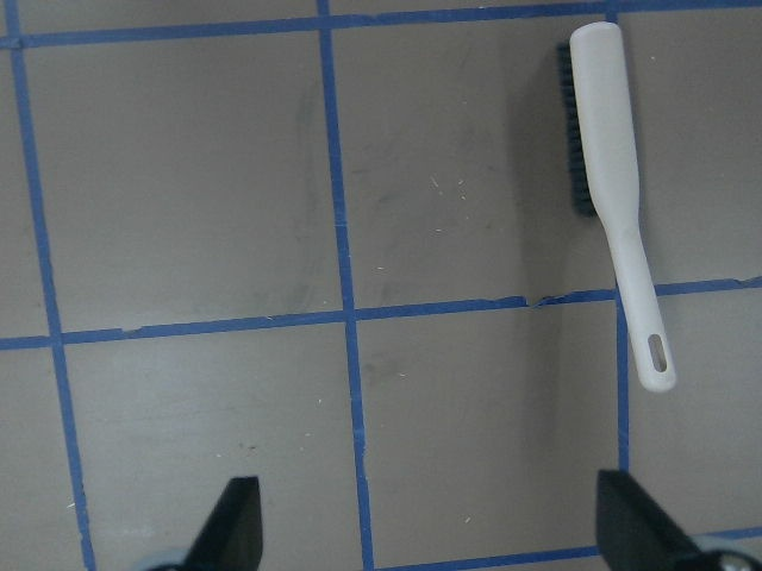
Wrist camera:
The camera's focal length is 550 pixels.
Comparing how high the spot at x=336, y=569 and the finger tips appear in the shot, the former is lower.
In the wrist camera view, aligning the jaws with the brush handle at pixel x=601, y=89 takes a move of 0.148 meters to the right and 0.178 meters up.
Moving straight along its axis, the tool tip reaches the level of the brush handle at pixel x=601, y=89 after 0.271 meters.
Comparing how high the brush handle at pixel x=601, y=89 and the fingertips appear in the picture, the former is higher.
